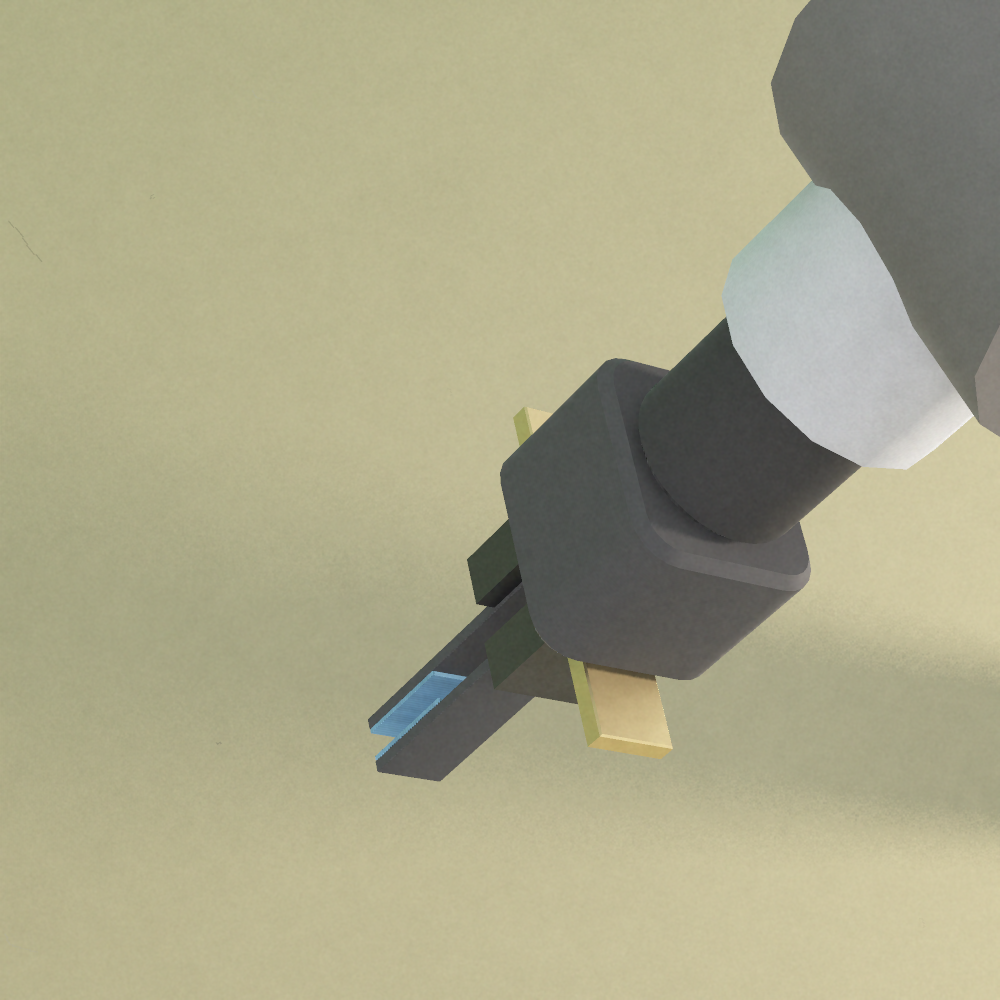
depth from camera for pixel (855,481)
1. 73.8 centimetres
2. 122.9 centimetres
2
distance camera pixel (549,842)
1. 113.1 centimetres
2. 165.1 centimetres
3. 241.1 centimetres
1
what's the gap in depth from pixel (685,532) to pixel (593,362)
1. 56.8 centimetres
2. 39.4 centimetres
1
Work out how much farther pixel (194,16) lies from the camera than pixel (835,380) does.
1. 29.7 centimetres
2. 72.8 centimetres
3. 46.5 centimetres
2
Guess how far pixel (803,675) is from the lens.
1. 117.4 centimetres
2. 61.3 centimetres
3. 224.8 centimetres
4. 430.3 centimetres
1
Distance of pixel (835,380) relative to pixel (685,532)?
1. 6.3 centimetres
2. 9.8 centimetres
1
